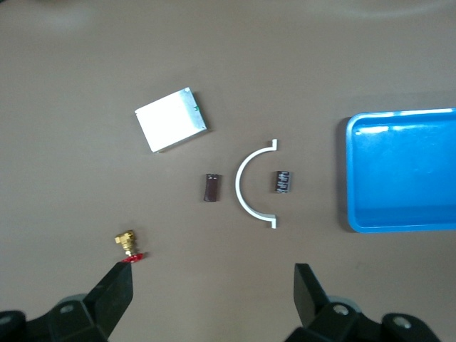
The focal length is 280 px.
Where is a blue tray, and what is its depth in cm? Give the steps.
Position in the image: (401, 152)
Edges: (400, 111), (403, 230)
Apparent size = √((403 − 400)² + (230 − 111)²) = 119 px
Real size ≈ 26.0 cm
Depth = focal length × real size ÷ apparent size = 280 × 26.0 ÷ 119 = 61.2 cm
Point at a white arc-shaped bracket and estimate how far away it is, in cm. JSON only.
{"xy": [269, 217], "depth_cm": 62.1}
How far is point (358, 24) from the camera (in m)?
0.610
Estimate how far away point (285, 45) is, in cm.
61.9
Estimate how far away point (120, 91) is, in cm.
63.9
